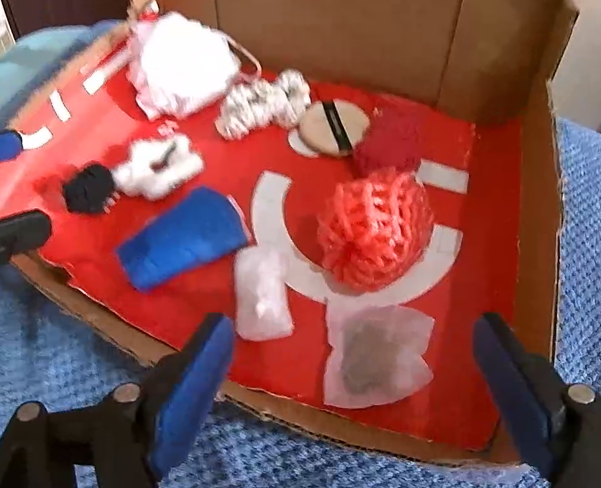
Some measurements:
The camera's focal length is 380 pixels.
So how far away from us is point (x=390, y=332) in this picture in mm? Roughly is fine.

182

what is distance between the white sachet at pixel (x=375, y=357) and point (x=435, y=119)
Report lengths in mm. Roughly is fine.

203

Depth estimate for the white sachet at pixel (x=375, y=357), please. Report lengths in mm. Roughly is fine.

176

